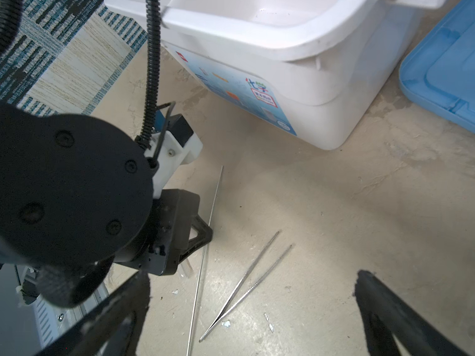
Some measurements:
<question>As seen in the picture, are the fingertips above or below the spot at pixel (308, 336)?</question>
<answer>above</answer>
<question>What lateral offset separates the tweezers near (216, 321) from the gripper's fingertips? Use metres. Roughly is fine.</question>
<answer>left 0.04 metres</answer>
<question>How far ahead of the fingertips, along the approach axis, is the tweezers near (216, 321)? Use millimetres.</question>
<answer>76 millimetres</answer>
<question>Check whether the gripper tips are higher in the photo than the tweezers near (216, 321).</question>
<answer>yes</answer>
